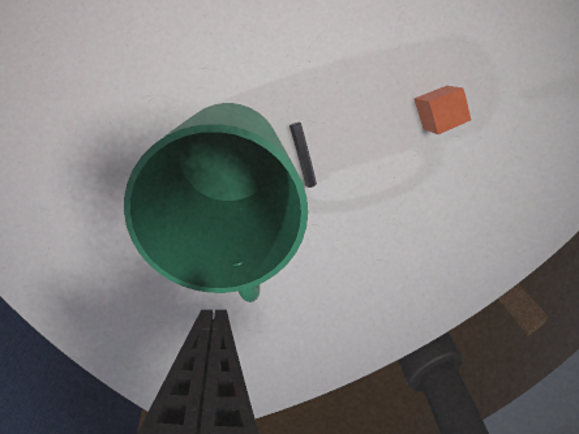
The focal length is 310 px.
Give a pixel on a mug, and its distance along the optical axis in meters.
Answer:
(217, 202), 0.229 meters

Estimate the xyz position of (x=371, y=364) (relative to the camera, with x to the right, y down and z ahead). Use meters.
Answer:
(0.110, 0.187, 0.359)

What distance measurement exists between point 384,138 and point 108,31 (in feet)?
0.74

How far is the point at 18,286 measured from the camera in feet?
0.80

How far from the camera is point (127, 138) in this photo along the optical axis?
20.6cm

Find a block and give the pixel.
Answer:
[442, 108]

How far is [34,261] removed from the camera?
0.773ft

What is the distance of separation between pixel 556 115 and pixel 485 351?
8.361 ft

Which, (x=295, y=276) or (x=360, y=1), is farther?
(x=295, y=276)

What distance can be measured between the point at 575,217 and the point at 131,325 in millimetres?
594

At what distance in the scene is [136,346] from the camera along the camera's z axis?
0.30m

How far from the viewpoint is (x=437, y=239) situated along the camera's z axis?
0.932ft

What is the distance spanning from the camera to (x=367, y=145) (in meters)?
0.23

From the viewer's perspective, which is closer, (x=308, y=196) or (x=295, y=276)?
(x=308, y=196)

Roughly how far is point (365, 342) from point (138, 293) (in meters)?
0.26

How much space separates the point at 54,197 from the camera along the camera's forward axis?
0.21 m

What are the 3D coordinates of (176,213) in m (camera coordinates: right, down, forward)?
(-0.068, -0.003, 0.177)

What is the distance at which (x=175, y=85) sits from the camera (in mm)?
196
